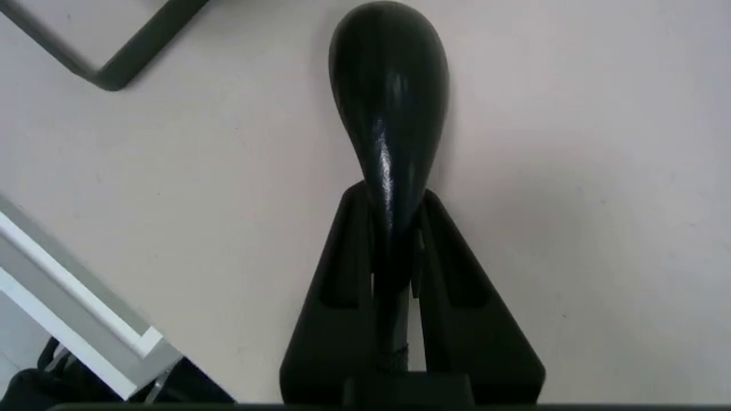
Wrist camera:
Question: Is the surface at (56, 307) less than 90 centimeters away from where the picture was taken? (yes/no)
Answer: yes

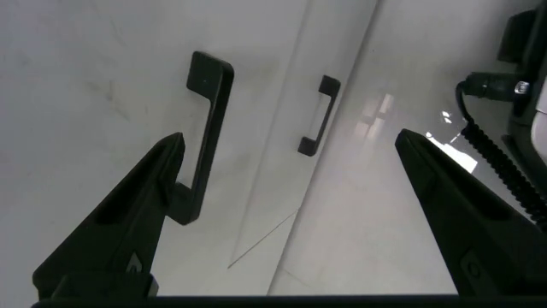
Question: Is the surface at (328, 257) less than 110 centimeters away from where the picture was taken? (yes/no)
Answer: yes

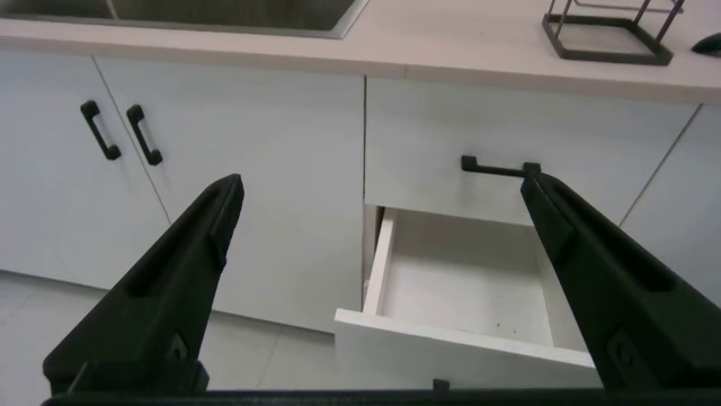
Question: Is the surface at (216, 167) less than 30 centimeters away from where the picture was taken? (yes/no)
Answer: no

